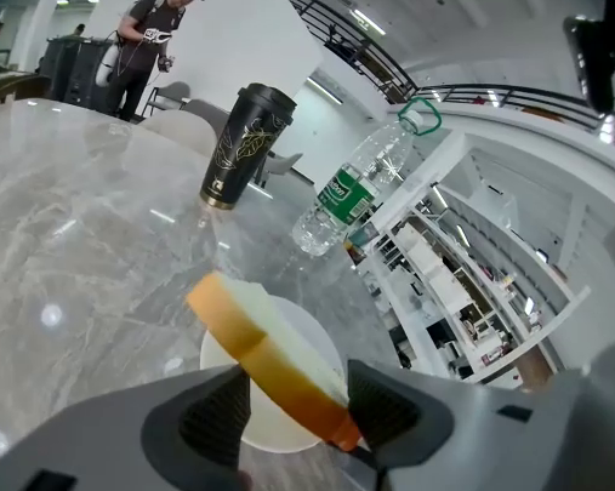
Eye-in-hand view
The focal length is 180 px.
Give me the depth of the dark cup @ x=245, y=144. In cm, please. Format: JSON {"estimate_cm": 23.2}
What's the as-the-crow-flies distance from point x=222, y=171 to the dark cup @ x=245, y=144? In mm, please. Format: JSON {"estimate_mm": 52}
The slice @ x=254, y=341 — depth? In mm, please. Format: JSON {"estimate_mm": 81}
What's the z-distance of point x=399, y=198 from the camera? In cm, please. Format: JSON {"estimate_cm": 221.8}
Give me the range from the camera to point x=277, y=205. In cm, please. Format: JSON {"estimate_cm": 45.7}
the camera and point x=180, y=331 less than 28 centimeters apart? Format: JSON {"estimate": true}
